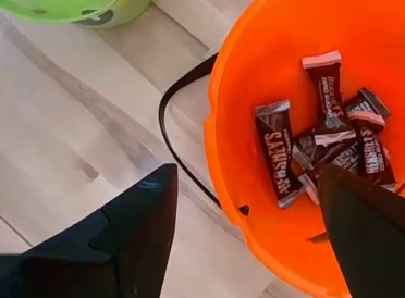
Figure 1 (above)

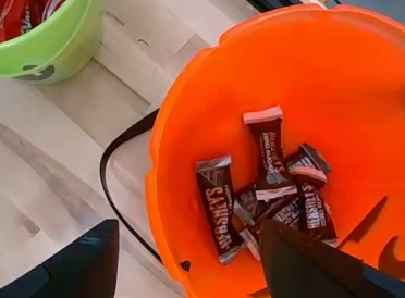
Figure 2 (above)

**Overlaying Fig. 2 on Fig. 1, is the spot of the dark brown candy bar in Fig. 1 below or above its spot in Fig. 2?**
Above

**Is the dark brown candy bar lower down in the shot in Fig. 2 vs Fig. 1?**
Yes

